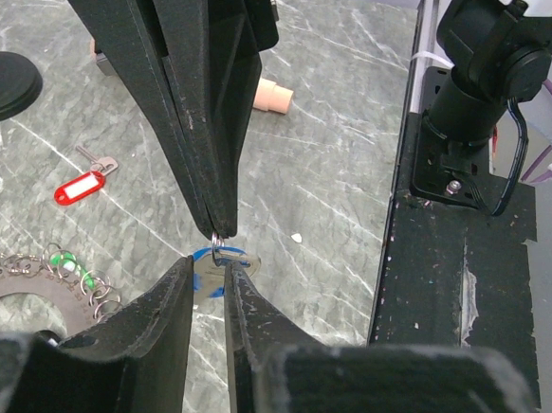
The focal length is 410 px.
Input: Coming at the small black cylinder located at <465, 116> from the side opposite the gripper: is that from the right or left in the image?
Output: right
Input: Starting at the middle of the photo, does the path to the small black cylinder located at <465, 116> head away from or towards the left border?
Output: away from
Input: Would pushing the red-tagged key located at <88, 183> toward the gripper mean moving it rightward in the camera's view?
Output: yes
